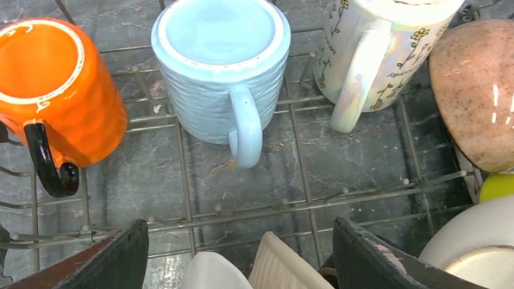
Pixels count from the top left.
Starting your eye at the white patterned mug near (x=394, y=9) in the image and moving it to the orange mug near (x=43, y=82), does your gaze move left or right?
left

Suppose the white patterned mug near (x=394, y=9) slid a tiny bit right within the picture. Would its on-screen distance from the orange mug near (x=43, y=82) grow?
yes

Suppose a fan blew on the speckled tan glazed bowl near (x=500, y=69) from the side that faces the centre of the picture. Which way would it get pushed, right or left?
right

